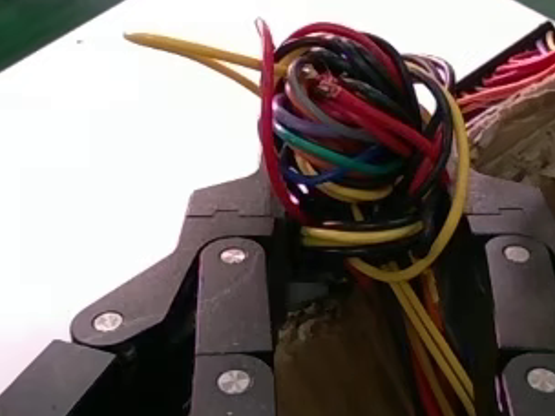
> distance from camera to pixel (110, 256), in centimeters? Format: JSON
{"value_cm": 57.9}
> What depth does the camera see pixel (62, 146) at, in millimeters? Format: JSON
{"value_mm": 704}
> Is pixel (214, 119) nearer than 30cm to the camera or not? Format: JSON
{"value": false}
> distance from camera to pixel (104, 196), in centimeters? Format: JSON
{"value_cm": 63.2}
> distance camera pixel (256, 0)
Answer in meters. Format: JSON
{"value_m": 0.740}
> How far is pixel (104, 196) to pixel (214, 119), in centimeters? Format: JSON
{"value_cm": 10.5}
